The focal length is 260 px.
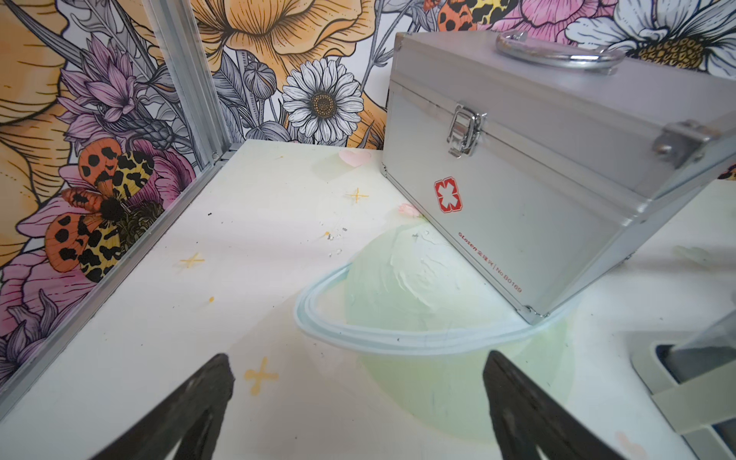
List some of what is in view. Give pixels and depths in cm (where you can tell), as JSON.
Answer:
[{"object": "holder", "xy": [672, 402]}, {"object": "silver metal case", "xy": [538, 179], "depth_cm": 17.6}]

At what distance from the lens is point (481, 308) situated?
0.753 feet

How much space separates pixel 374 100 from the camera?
0.40 meters

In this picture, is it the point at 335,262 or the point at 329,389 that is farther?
the point at 335,262

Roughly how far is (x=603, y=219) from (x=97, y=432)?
326mm

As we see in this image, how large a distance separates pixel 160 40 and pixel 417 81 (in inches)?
13.26

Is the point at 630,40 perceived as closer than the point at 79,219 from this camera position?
No

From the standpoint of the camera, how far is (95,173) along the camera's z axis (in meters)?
0.27

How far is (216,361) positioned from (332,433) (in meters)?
0.12

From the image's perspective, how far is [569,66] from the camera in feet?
0.61

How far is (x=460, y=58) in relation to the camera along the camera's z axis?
20.9cm

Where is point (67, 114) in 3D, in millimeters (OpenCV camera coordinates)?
(-270, -93, 237)

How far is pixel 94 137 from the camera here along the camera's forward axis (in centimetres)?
26.3

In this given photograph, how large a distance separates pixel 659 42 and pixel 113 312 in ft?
2.15

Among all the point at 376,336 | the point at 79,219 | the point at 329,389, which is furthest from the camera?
the point at 79,219

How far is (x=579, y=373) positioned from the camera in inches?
7.66

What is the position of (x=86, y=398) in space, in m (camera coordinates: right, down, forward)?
(-0.181, 0.110, 0.171)

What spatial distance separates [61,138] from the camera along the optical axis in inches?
9.20
